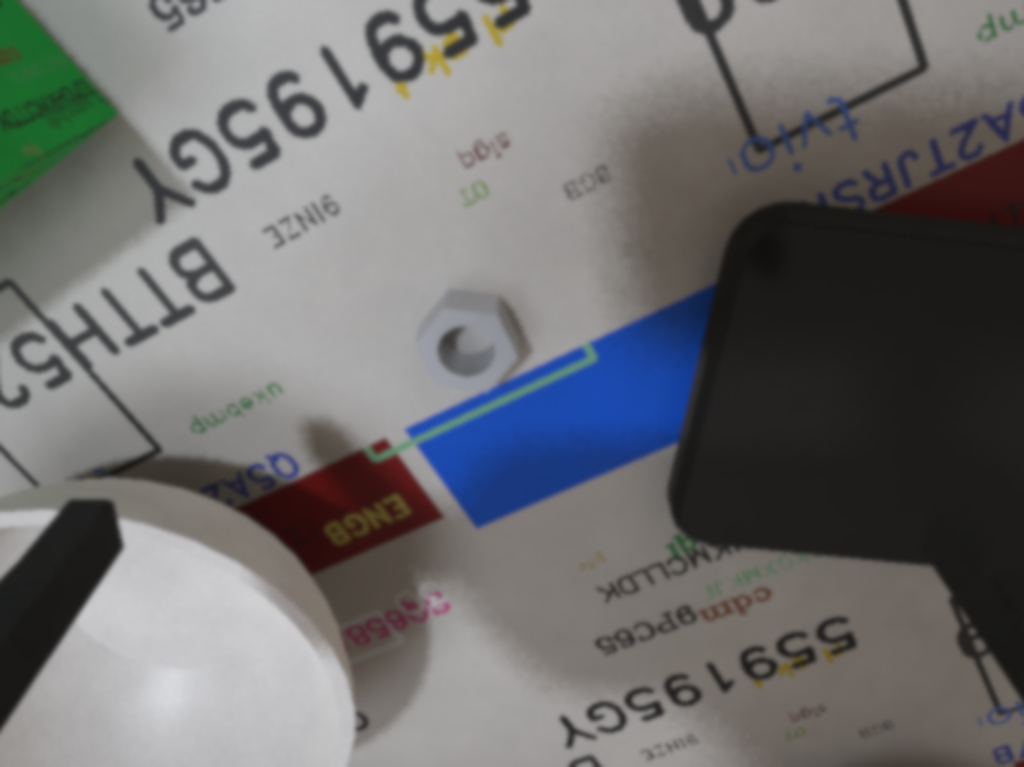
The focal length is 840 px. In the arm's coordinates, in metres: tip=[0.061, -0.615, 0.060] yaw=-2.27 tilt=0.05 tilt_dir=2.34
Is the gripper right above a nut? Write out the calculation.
Nut: at (460, 363)
Spot straight below the gripper: (524, 334)
Offset right in the picture ~ -0.012 m
Offset up in the picture ~ -0.003 m
Picture right, in the arm's axes = (cos(yaw), sin(yaw)) = (cos(-2.27), sin(-2.27)) = (-0.644, -0.765)
Picture up, in the arm's axes = (-sin(yaw), cos(yaw)) = (0.765, -0.644)
Move = offset right * picture right + offset up * picture up = -0.012 * (-0.644, -0.765) + (-0.003) * (0.765, -0.644) = (0.005, 0.011) m
Target = tip + move = (0.061, -0.615) + (0.005, 0.011) = (0.066, -0.604) m
Length of the move = sqrt(0.005**2 + 0.011**2) = 0.012 m
Lined up (within 0.02 m)? 0.012 < 0.02, so yes
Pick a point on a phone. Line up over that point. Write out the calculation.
Phone: at (959, 394)
Spot straight below the gripper: (524, 334)
Offset right in the picture ~ 0.079 m
Offset up in the picture ~ -0.007 m
Picture right, in the arm's axes = (cos(yaw), sin(yaw)) = (cos(-2.27), sin(-2.27)) = (-0.644, -0.765)
Picture up, in the arm's axes = (-sin(yaw), cos(yaw)) = (0.765, -0.644)
Move = offset right * picture right + offset up * picture up = 0.079 * (-0.644, -0.765) + (-0.007) * (0.765, -0.644) = (-0.056, -0.056) m
Target = tip + move = (0.061, -0.615) + (-0.056, -0.056) = (0.005, -0.671) m
Length of the move = sqrt((-0.056)**2 + (-0.056)**2) = 0.079 m
Lined up to begin with (within 0.02 m)? 0.079 >= 0.02, so no
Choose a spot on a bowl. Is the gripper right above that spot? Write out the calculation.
Bowl: at (139, 671)
Spot straight below the gripper: (524, 334)
Offset right in the picture ~ -0.087 m
Offset up in the picture ~ -0.083 m
Picture right, in the arm's axes = (cos(yaw), sin(yaw)) = (cos(-2.27), sin(-2.27)) = (-0.644, -0.765)
Picture up, in the arm's axes = (-sin(yaw), cos(yaw)) = (0.765, -0.644)
Move = offset right * picture right + offset up * picture up = -0.087 * (-0.644, -0.765) + (-0.083) * (0.765, -0.644) = (-0.007, 0.120) m
Target = tip + move = (0.061, -0.615) + (-0.007, 0.120) = (0.054, -0.495) m
Length of the move = sqrt((-0.007)**2 + 0.120**2) = 0.120 m
Lined up (within 0.02 m)? 0.120 >= 0.02, so no
